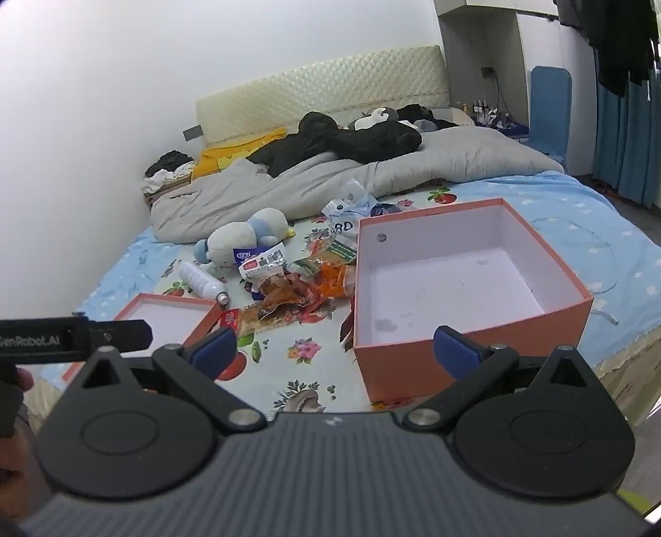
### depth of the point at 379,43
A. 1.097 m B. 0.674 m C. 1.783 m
C

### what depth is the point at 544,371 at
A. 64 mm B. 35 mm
A

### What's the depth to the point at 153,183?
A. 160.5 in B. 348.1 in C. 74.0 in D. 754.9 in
C

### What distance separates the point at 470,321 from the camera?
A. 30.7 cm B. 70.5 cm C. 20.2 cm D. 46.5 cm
D

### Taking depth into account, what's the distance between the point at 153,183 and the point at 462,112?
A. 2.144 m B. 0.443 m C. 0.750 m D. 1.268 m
A

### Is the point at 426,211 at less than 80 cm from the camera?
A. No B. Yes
B

